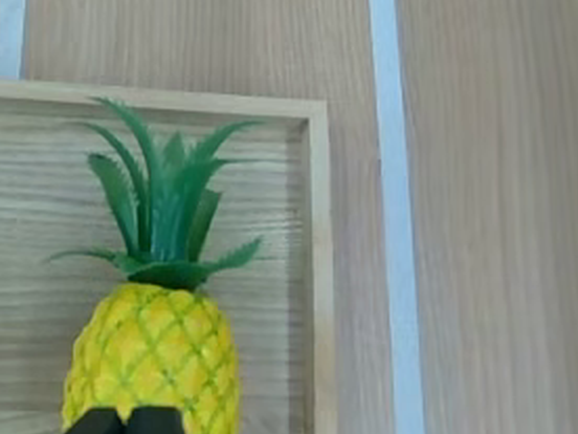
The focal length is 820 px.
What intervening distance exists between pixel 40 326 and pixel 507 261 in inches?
7.66

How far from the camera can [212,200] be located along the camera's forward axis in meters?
0.287

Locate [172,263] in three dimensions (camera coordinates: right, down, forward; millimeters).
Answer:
(-38, 15, 261)

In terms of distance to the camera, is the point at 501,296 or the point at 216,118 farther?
the point at 501,296

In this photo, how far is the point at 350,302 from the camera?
0.333 m

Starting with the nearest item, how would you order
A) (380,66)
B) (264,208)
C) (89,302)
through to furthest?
(89,302) → (264,208) → (380,66)

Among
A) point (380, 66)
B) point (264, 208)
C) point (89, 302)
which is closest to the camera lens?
point (89, 302)

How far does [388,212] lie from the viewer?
1.139 feet

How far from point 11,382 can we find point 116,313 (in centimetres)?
6.4

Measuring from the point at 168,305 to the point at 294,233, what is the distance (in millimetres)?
83

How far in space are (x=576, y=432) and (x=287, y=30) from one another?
208 millimetres

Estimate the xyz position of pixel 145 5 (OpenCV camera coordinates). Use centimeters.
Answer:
(-6.3, -9.2, 34.9)

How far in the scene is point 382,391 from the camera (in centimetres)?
32.6

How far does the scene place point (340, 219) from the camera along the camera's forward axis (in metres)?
0.341

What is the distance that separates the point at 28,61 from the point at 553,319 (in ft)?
0.804

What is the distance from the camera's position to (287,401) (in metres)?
0.309

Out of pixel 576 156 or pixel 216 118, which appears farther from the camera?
pixel 576 156

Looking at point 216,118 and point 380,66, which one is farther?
point 380,66

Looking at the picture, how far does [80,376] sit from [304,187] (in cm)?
12.0

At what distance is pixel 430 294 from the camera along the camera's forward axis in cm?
34.1

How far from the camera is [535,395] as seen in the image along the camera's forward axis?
1.114ft

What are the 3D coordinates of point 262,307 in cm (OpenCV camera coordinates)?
(-1.1, 3.5, 31.6)

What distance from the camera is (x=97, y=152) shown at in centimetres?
31.8
